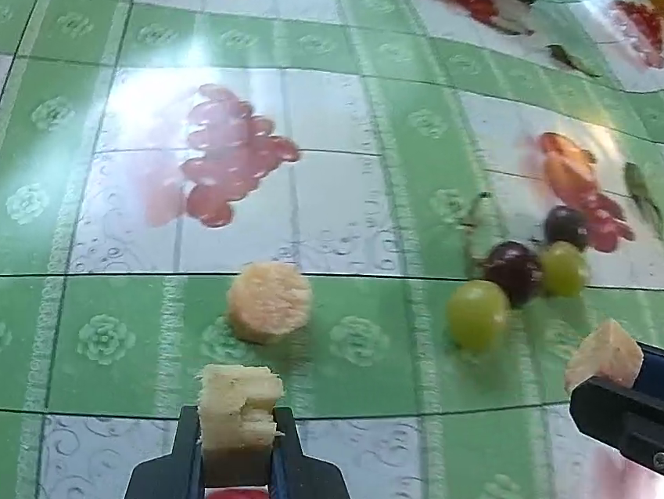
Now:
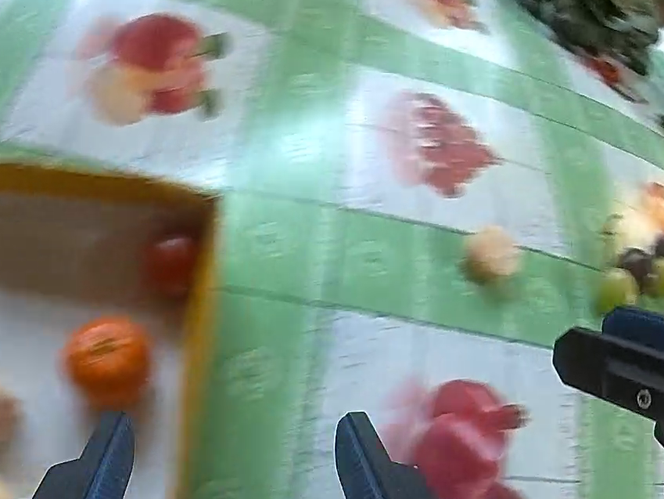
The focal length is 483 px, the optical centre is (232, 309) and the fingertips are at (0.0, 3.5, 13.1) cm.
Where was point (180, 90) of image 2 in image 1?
out of view
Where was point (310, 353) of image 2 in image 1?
[28, 478]
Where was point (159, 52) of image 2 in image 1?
out of view
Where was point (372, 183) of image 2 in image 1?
[112, 231]
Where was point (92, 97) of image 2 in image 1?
out of view
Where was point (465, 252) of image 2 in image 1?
[231, 304]
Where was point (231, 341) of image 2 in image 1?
out of view
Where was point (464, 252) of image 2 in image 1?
[230, 305]
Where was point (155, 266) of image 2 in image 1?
out of view
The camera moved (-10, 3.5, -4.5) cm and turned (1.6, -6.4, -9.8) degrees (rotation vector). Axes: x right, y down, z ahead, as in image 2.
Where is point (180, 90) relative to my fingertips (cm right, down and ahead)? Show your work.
In image 1: out of view, so can't triangulate
Depth by eye: about 26.4 cm
Right of the camera: about -3.1 cm
Down from the camera: about -12.9 cm
Offset = (right, down, depth) - fingertips = (-3.1, -12.9, 26.4) - (0.0, 3.5, 13.1) = (-3.1, -16.4, 13.3) cm
Between the fingers? no
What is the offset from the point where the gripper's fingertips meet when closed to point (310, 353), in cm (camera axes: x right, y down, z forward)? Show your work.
In image 1: (28, 478)
Lens distortion: too large to triangulate
Depth by eye: about 20.9 cm
Right of the camera = (x - centre x) * depth / focal length = (310 - 232) * 20.9 / 483 = 3.4 cm
Down from the camera = (y - centre y) * depth / focal length = (353 - 309) * 20.9 / 483 = 1.9 cm
Offset = (right, down, depth) - fingertips = (3.4, 1.9, 20.9) - (0.0, 3.5, 13.1) = (3.4, -1.6, 7.8) cm
Between the fingers? no
